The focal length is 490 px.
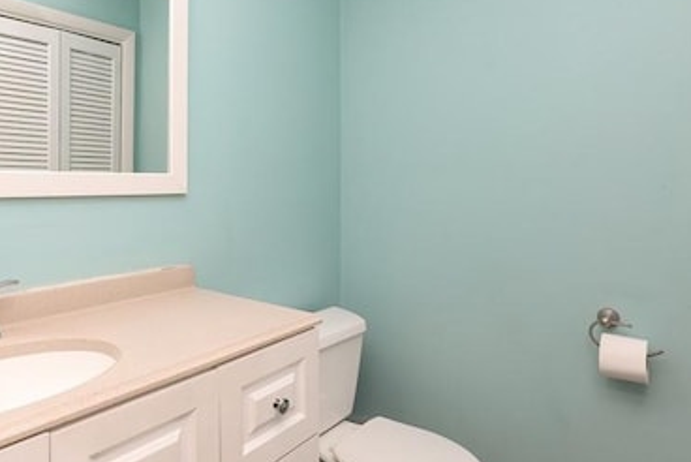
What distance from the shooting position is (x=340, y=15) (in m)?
1.98

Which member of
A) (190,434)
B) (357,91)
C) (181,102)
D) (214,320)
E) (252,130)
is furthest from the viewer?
(357,91)

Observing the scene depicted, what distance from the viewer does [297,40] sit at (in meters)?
1.77

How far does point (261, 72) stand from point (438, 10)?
678 mm

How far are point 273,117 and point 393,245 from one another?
2.21 feet

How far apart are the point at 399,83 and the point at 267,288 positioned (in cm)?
91

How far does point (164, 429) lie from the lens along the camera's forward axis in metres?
0.82

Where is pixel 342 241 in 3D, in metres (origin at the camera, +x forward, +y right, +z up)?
(2.08, -0.03, -0.03)

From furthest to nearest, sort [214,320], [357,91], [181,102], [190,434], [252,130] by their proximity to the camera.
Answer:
[357,91], [252,130], [181,102], [214,320], [190,434]

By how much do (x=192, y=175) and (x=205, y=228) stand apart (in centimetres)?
17

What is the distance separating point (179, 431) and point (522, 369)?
1211mm

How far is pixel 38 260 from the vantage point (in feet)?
3.50

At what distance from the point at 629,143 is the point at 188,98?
1.27m

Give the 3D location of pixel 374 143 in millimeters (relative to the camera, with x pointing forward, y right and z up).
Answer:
(1951, 103, 352)

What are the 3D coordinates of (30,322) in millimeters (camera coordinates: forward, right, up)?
(1045, -701, -200)

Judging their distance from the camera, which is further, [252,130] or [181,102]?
[252,130]

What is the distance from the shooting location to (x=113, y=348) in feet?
3.03

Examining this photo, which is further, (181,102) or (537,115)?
(537,115)

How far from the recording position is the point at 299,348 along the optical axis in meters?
1.11

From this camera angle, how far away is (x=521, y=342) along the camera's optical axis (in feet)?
5.58

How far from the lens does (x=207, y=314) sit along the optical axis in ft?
3.73

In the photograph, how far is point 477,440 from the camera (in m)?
1.82
